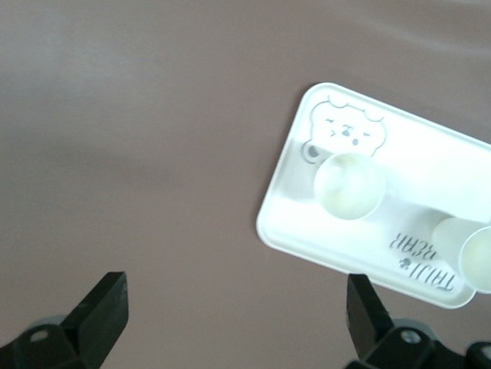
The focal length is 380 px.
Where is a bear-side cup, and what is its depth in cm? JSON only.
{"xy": [346, 185], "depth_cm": 48.5}
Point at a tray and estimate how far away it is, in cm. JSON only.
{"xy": [430, 167], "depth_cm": 49.0}
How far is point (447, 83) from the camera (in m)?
0.48
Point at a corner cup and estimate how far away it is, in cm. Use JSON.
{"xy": [488, 257], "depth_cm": 45.5}
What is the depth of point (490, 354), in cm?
9.4
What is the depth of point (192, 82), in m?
0.47
